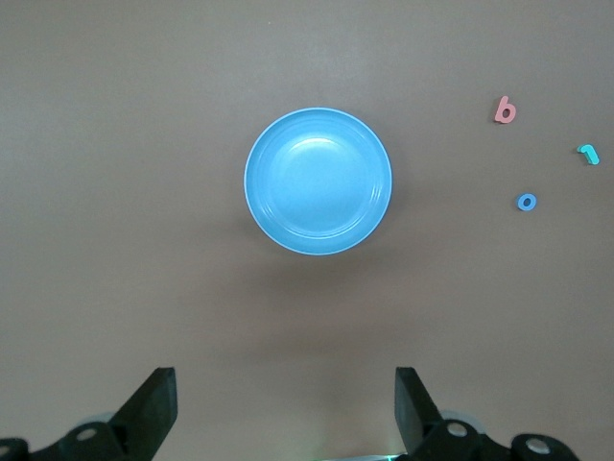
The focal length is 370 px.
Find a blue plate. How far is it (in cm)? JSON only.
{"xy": [318, 175], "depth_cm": 51.3}
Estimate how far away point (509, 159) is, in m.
0.51
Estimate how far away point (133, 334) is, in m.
0.59
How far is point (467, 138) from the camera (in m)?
0.50
